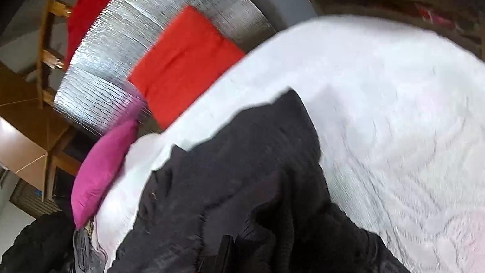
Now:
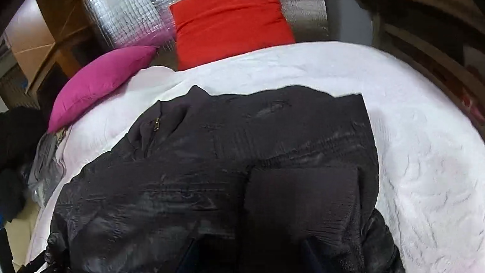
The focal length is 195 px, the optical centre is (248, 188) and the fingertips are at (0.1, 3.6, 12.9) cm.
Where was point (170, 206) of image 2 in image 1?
[168, 260]
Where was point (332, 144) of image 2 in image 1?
[269, 160]
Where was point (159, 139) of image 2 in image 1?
[159, 208]
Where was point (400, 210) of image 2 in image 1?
[379, 188]
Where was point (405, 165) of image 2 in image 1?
[372, 132]
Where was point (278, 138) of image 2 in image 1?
[229, 174]
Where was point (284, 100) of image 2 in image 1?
[232, 132]
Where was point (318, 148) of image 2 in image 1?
[259, 169]
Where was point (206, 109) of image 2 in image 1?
[183, 167]
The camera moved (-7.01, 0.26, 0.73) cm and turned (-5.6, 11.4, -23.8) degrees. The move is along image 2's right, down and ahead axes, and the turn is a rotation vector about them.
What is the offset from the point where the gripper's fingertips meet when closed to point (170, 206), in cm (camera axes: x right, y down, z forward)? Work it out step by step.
Same point in image 1: (168, 260)
Lens distortion: too large to triangulate
Estimated depth ≈ 14.1 cm
Right of the camera ≈ -6.0 cm
Down from the camera ≈ 1.4 cm
Offset = (right, down, depth) − fingertips = (-6.0, 1.4, 14.1) − (0.1, 3.6, 12.9) = (-6.1, -2.2, 1.2) cm
If I closed now, would that point be between the fingertips? no
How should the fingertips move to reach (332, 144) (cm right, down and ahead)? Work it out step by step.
Same point in image 1: (269, 160)
Lens distortion: too large to triangulate
Estimated depth ≈ 14.7 cm
Right of the camera ≈ 7.0 cm
Down from the camera ≈ -3.6 cm
Offset = (right, down, depth) − fingertips = (7.0, -3.6, 14.7) − (0.1, 3.6, 12.9) = (6.9, -7.2, 1.8) cm
If I closed now, would that point be between the fingertips? no
